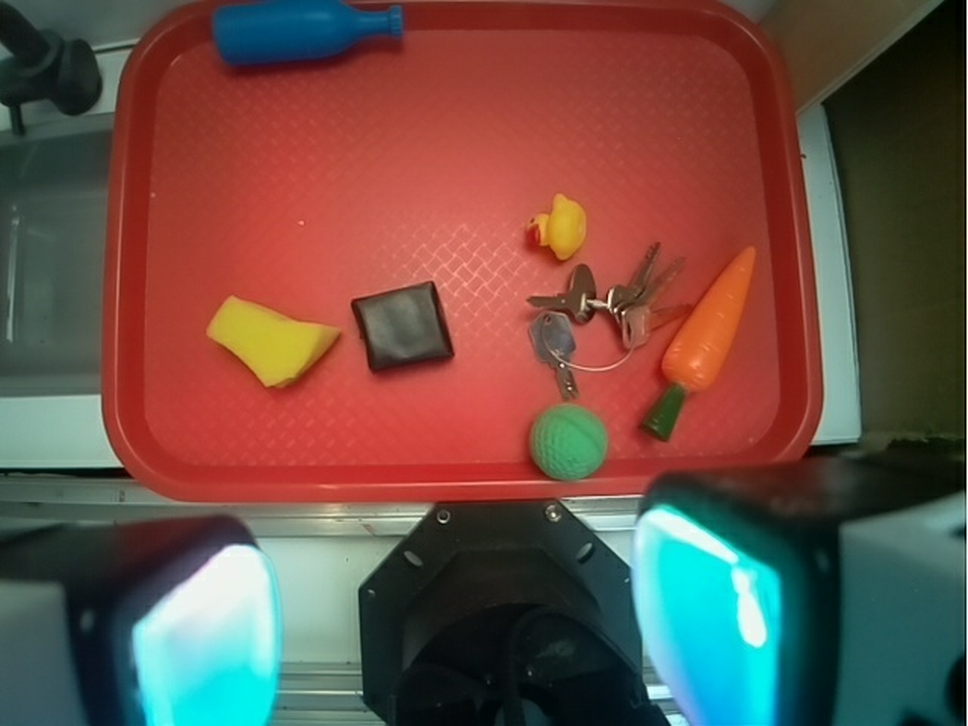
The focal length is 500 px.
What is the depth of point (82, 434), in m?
0.300
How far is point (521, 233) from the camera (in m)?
0.309
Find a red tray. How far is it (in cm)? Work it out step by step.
Position in the image: (454, 136)
Opposite edges: (108, 251), (809, 251)
Apparent size = 809 - 108 = 701 px
Physical size: about 42.9 cm
Distance = focal length * physical size / apparent size = 500 * 42.9 / 701 = 30.6 cm
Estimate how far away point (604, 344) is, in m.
0.303
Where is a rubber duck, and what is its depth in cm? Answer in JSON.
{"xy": [563, 227], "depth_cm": 29.3}
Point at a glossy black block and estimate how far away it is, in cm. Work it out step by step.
Position in the image: (401, 325)
Opposite edges: (363, 338), (444, 319)
Apparent size = sqrt((444 - 363)^2 + (338 - 319)^2) = 83 px
Physical size: about 4.8 cm
Distance = focal length * physical size / apparent size = 500 * 4.8 / 83 = 28.9 cm
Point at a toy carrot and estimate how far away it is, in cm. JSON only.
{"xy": [704, 325], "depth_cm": 29.1}
